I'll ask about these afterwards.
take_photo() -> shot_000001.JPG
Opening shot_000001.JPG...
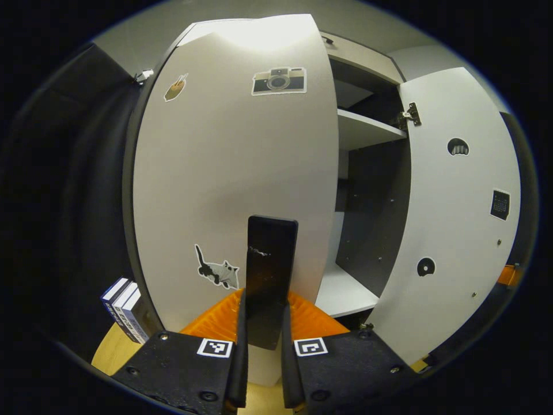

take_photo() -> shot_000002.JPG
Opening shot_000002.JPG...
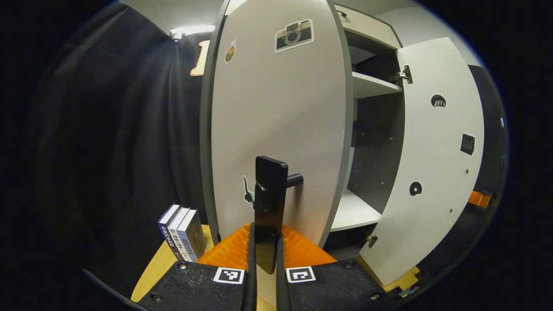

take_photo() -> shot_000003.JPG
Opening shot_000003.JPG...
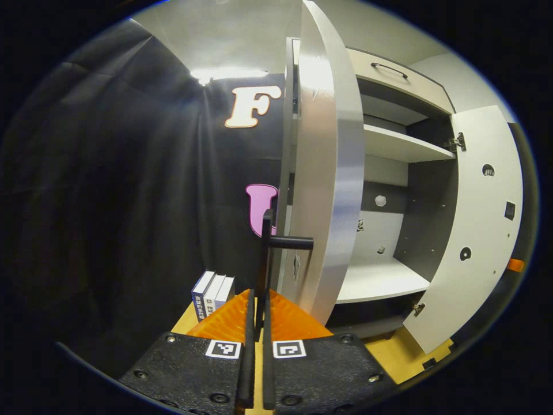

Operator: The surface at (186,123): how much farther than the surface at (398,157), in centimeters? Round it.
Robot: 23 cm
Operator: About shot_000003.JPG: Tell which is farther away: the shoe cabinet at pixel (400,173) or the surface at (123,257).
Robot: the shoe cabinet at pixel (400,173)
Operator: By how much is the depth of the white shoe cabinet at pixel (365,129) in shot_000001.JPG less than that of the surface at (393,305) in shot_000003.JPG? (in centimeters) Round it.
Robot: 19 cm
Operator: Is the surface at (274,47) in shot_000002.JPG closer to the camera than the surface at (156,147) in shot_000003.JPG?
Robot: yep
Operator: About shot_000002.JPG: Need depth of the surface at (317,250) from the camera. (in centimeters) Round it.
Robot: 9 cm
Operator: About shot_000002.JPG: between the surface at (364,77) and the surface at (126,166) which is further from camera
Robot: the surface at (126,166)
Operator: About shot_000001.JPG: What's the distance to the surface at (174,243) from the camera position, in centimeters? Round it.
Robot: 19 cm
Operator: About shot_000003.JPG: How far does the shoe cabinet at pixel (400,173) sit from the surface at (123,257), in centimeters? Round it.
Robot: 113 cm
